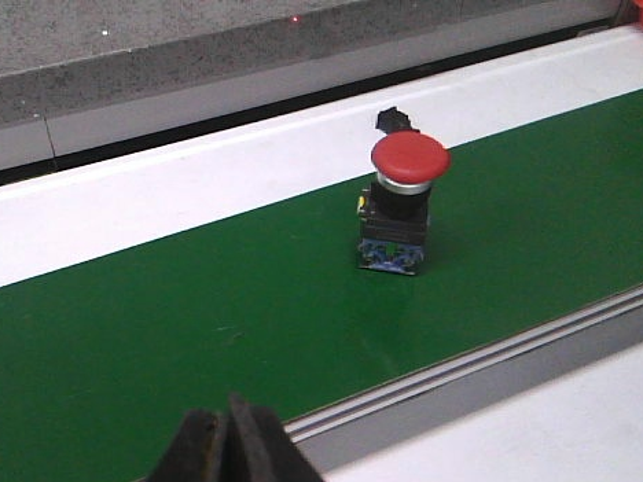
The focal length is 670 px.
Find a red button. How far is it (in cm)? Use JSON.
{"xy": [407, 157], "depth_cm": 33.7}
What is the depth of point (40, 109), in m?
0.523
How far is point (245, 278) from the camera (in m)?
0.389
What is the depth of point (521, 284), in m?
0.378
